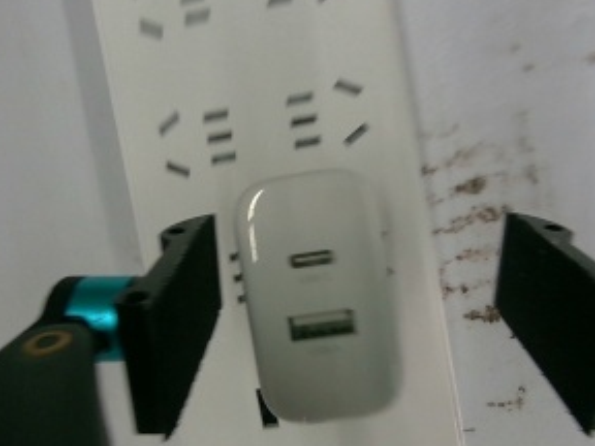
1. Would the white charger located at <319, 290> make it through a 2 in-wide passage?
Yep
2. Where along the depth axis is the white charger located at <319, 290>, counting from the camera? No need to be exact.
5 in
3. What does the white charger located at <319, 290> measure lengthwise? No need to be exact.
3 in
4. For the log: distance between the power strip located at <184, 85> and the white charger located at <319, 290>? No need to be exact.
3 in
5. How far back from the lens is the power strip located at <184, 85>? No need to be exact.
5 in
